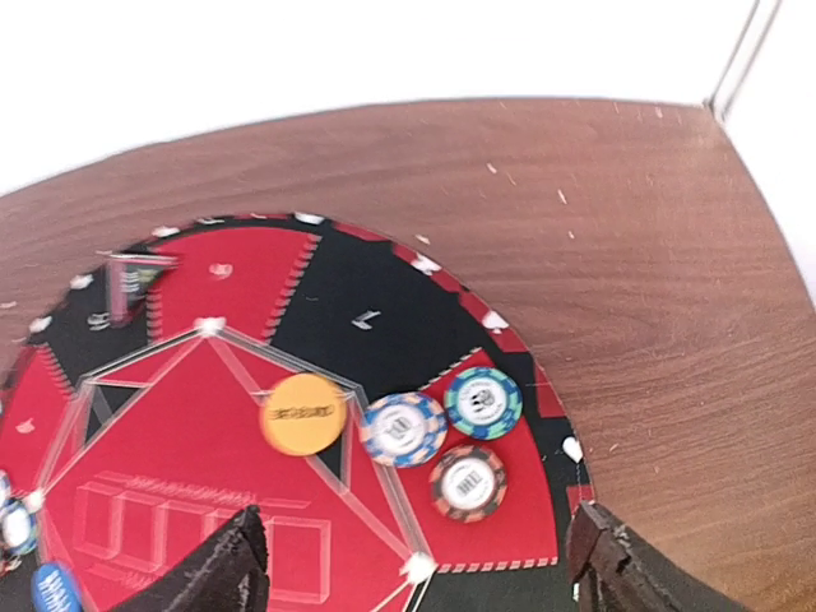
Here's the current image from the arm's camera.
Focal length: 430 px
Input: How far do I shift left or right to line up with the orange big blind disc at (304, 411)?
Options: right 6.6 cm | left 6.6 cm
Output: left 6.6 cm
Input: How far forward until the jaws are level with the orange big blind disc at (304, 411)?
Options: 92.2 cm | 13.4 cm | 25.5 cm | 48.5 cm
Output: 13.4 cm
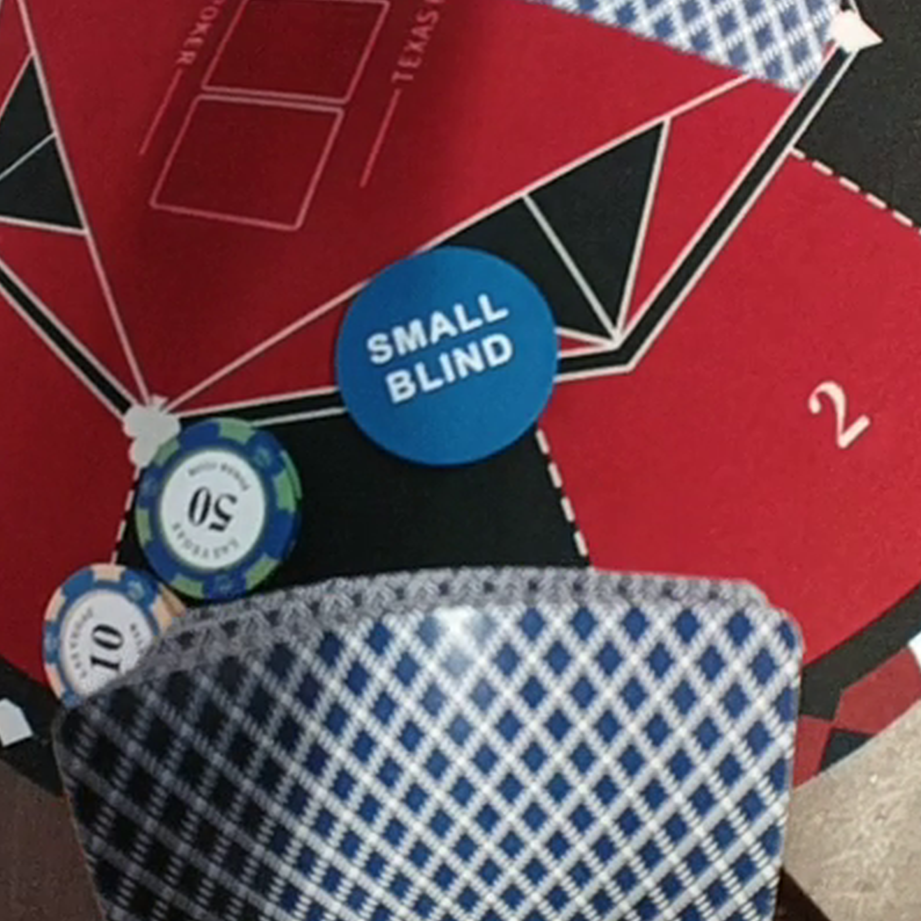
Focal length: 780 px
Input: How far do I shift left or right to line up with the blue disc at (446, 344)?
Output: left 0.7 cm
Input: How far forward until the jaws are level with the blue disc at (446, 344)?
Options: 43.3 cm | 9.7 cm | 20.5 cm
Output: 9.7 cm
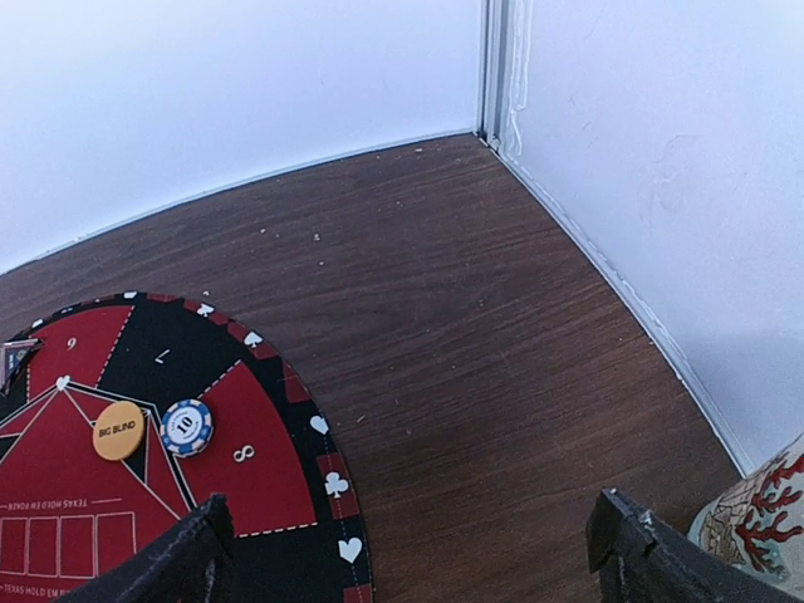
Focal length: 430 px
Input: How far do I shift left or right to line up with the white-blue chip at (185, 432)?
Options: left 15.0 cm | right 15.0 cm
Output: left 15.0 cm
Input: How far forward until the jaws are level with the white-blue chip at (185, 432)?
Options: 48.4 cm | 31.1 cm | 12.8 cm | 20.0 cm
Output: 12.8 cm
